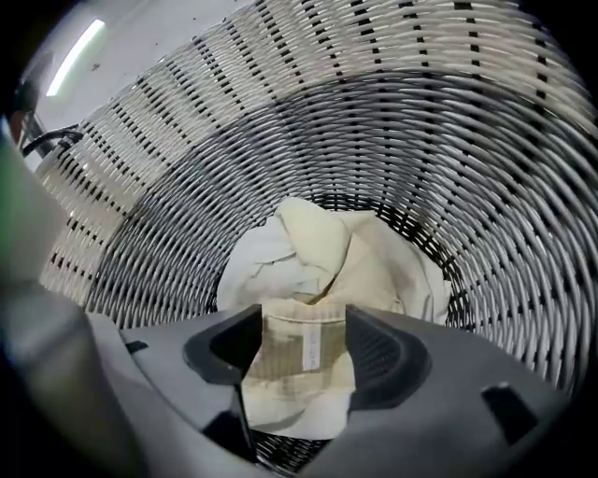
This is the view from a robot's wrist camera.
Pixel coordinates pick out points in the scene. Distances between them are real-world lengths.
Pixel (276, 153) lies at a distance from pixel (291, 117) of about 51 mm.
Pixel (193, 270) lies at a distance from pixel (202, 155) of about 154 mm.
Pixel (303, 134) lies at a distance from pixel (189, 230) of about 193 mm.
Of pixel (189, 230) and pixel (291, 117), the one sitting further away is pixel (189, 230).
The scene depth at pixel (303, 134) is 154 mm.
